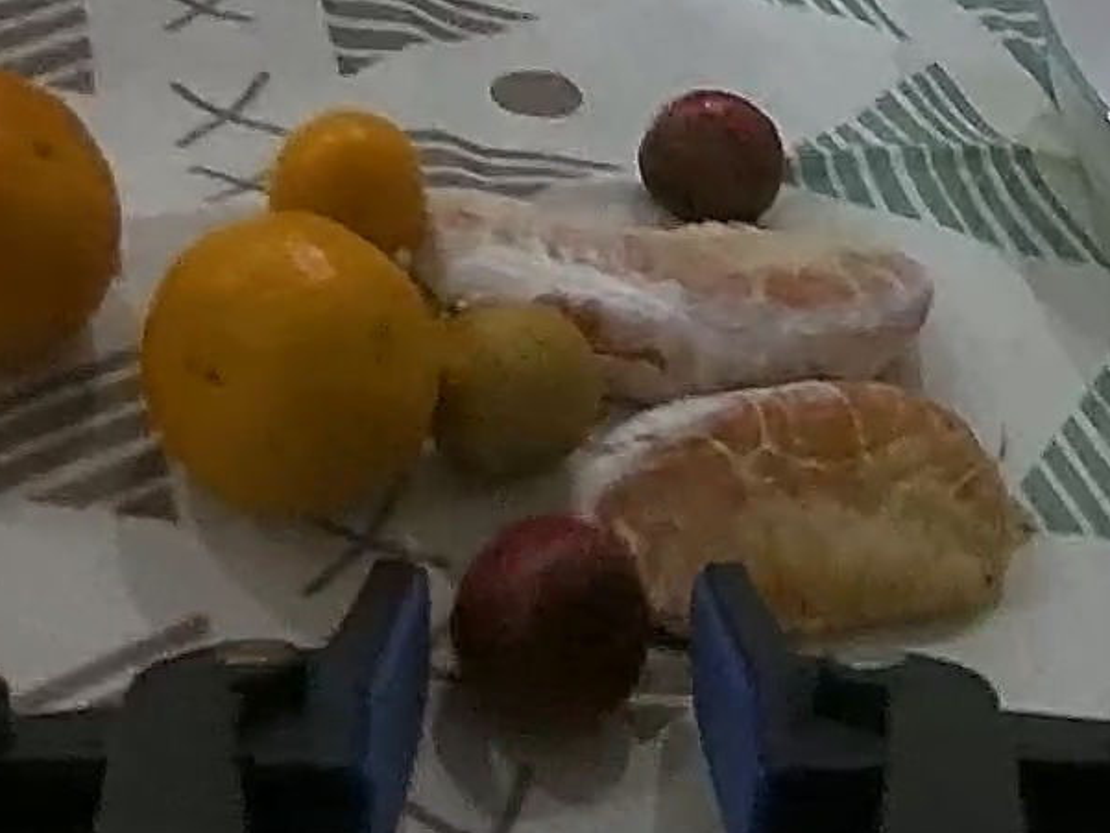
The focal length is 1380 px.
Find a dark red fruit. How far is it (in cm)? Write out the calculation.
Pixel: (708, 150)
Edge pixels: (639, 155), (784, 155)
Size in pixels = 784 - 639 = 145 px
True size ≈ 2.6 cm
Depth = focal length * true size / size in pixels = 1380 * 2.6 / 145 = 24.7 cm
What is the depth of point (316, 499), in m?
0.168
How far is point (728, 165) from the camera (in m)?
0.238
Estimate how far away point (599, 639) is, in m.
0.155
